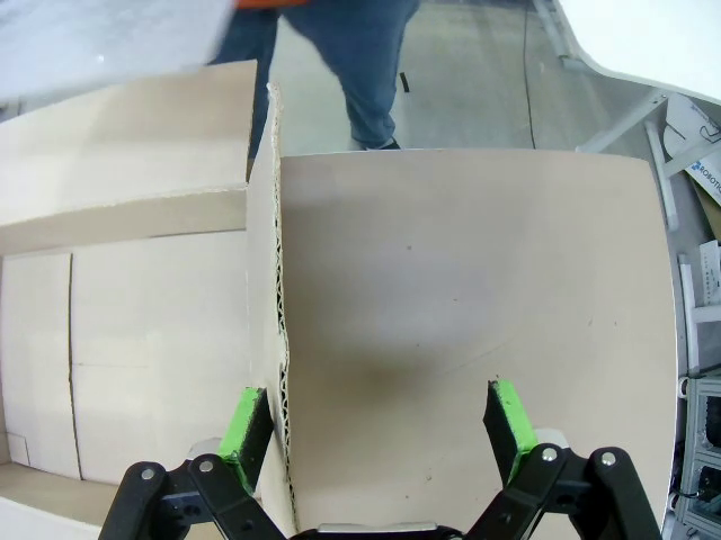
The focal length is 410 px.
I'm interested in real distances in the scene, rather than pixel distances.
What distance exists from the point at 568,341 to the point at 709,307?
117.6cm

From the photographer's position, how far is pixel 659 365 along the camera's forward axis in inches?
13.63

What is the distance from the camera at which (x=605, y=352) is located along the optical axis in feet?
1.140

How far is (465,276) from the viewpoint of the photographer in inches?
14.00

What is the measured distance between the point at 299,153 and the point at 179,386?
1050mm

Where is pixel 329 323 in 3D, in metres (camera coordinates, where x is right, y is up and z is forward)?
(-0.027, -0.040, 0.347)

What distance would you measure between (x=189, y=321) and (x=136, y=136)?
0.544 ft

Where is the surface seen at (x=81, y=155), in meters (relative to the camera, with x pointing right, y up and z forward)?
(-0.229, 0.099, 0.271)

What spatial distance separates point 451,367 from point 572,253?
6.43 inches

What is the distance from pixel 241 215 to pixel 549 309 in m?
0.284

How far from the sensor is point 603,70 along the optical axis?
1.313 feet

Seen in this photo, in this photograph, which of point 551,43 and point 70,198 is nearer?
point 70,198

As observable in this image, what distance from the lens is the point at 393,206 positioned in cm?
36.3

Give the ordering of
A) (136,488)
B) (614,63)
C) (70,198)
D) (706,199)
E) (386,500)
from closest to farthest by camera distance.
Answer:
1. (136,488)
2. (70,198)
3. (386,500)
4. (614,63)
5. (706,199)

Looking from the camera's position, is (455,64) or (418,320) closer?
(418,320)

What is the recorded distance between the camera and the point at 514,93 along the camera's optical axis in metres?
1.293

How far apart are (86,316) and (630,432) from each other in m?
0.562

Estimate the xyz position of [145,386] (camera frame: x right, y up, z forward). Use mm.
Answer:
(-198, -101, 333)

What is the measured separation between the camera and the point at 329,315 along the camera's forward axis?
0.348 m

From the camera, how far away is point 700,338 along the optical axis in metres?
1.086

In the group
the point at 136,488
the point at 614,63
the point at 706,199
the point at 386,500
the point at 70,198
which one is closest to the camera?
the point at 136,488

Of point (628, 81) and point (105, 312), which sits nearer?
point (105, 312)

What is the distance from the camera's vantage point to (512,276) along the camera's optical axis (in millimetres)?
356
